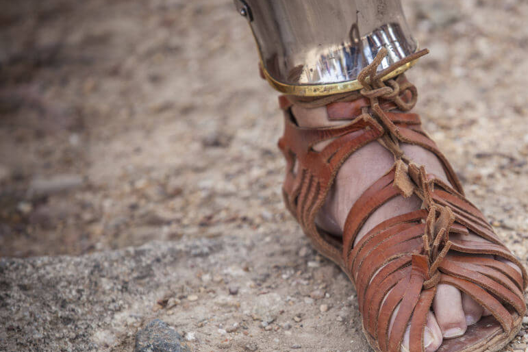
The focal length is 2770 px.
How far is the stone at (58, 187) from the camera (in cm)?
186.0
